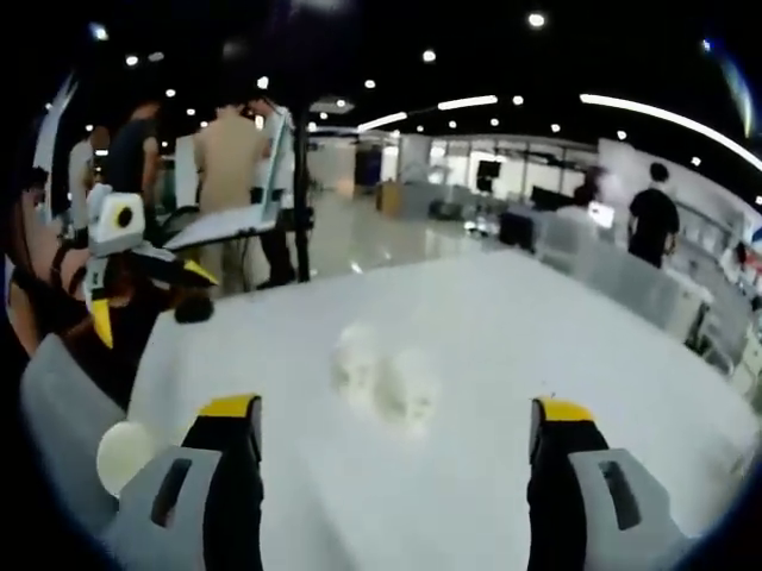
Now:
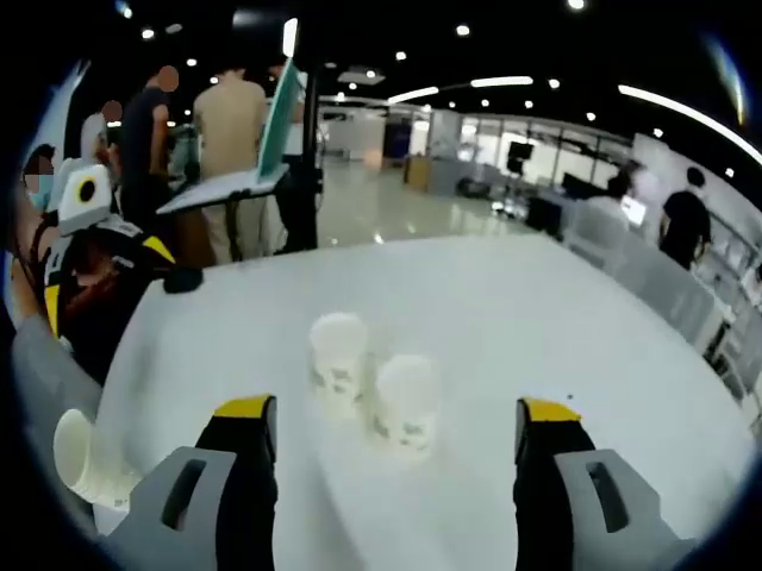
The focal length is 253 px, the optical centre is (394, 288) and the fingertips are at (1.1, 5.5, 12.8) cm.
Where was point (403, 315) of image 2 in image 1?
[398, 332]
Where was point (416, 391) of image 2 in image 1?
[415, 399]
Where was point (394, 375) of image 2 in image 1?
[396, 386]
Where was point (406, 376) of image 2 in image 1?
[406, 385]
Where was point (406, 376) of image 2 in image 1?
[406, 385]
